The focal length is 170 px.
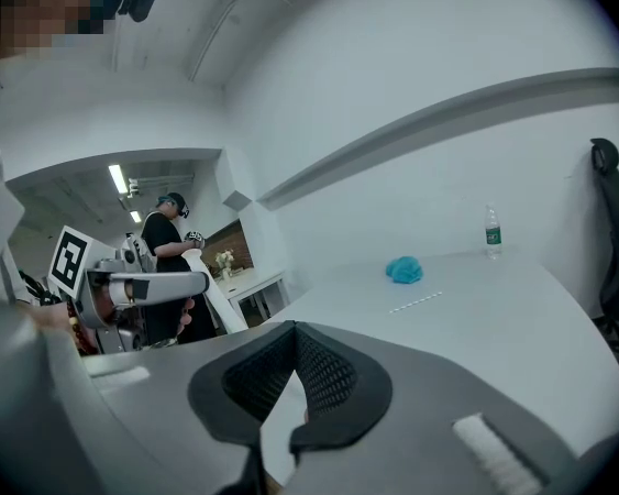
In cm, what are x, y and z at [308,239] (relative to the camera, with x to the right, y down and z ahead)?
(-0.9, -7.3, 146.7)

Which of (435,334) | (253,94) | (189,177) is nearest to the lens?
(435,334)

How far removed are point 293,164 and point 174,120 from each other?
1346 millimetres

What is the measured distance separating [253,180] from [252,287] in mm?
1045

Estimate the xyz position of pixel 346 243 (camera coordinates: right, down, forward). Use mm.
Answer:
(280, -28, 1230)

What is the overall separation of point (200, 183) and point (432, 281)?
11.828 ft

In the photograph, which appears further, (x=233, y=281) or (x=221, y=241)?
(x=221, y=241)

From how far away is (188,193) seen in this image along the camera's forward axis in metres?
3.334

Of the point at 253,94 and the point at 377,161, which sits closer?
the point at 377,161

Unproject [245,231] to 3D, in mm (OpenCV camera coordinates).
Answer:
(-733, -183, 1824)

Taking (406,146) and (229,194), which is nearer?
(406,146)

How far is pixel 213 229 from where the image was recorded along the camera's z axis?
8.965 ft

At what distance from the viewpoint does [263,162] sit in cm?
139.1

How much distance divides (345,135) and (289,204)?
789mm

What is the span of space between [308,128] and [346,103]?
315mm

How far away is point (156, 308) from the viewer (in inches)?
5.21

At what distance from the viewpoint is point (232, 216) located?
216.7 centimetres

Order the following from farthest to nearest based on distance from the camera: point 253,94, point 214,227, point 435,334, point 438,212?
point 214,227 → point 253,94 → point 438,212 → point 435,334

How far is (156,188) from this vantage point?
297.5cm

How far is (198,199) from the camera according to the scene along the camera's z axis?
2.961 metres

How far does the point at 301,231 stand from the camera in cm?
149.8

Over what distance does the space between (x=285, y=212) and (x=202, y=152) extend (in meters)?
1.095

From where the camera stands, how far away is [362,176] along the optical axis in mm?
1021
